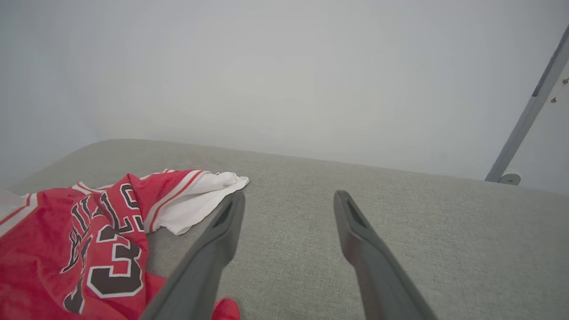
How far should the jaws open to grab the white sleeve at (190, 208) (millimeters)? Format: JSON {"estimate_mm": 43}
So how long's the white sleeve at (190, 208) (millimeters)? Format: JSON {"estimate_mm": 118}
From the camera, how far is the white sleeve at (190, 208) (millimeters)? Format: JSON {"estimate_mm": 304}
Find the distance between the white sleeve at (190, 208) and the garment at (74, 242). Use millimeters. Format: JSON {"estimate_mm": 134}
